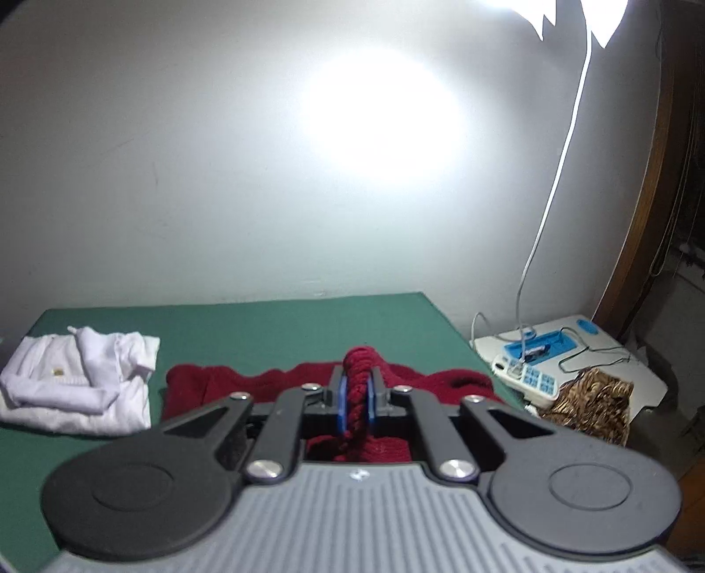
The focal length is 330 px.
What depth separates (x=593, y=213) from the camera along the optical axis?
0.809m

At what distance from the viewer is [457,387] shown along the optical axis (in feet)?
1.317

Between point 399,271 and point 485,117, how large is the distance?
360mm

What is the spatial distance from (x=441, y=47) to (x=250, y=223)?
457mm

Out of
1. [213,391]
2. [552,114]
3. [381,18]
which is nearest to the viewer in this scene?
[213,391]

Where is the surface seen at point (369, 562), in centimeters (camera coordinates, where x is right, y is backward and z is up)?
(0.1, -3.8, -4.1)

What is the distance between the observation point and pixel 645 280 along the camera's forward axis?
3.521ft

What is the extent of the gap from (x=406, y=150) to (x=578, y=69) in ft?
1.846

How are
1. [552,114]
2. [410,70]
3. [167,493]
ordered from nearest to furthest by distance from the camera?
[167,493], [410,70], [552,114]

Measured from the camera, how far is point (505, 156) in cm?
60.7

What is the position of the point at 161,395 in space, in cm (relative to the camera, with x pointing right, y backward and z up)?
(-24.9, -34.1, -12.6)

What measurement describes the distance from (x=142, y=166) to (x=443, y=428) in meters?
0.526

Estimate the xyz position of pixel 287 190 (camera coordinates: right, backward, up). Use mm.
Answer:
(-119, -502, 166)

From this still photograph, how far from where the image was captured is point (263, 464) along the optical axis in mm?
60

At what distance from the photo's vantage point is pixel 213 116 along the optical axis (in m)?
0.401

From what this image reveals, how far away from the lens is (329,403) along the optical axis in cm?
10.2

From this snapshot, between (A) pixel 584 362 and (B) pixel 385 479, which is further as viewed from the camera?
(A) pixel 584 362

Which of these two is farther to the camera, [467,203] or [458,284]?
[458,284]

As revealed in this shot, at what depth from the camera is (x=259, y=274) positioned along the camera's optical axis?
55.6cm

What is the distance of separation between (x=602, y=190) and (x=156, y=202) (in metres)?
1.130

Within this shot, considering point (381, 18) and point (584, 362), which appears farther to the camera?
point (584, 362)

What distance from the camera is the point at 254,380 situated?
386 mm

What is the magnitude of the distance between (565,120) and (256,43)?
2.293 ft
